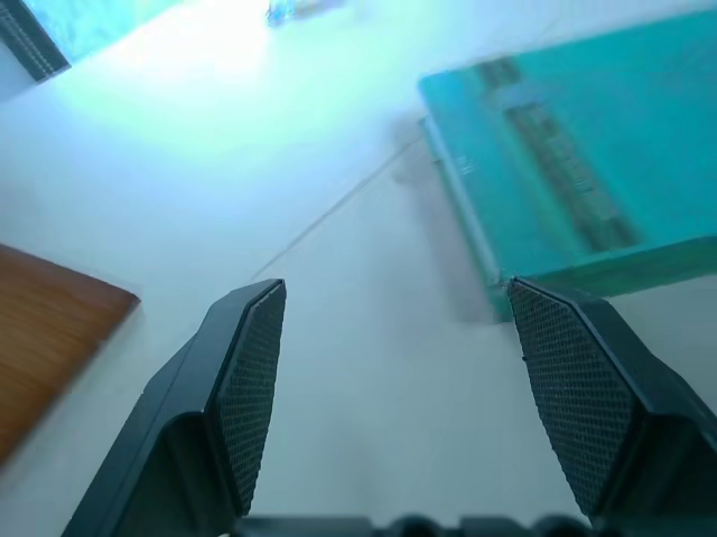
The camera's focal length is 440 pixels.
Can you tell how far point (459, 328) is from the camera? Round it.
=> 0.21 m
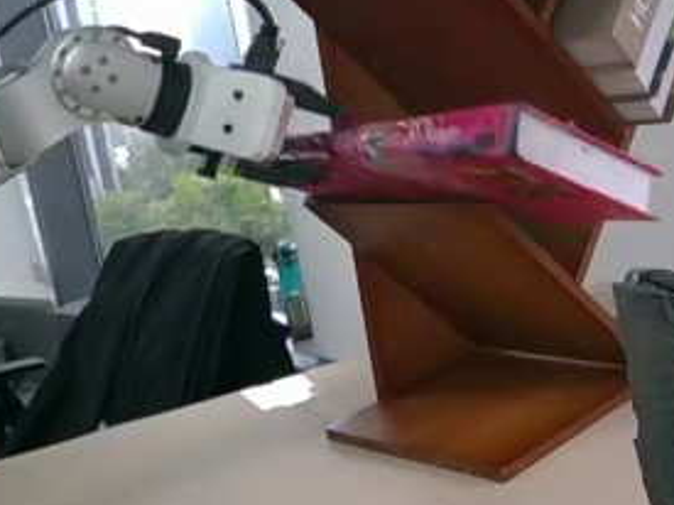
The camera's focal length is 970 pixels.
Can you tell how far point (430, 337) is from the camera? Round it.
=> 0.78 m
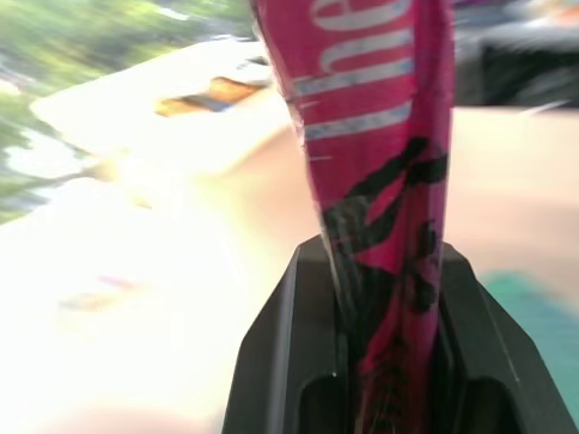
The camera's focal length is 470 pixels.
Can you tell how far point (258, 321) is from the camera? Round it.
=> 0.07 m
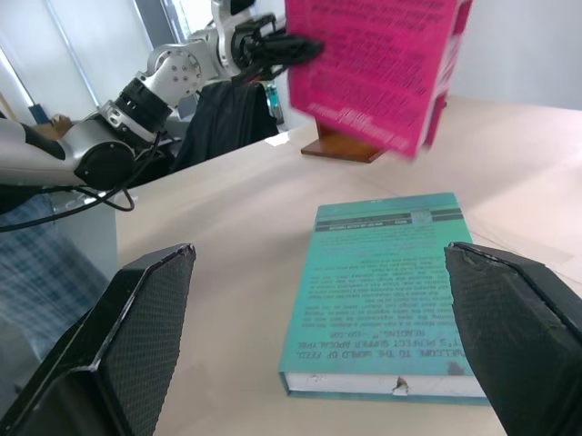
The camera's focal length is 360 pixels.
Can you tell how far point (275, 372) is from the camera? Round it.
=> 0.30 m
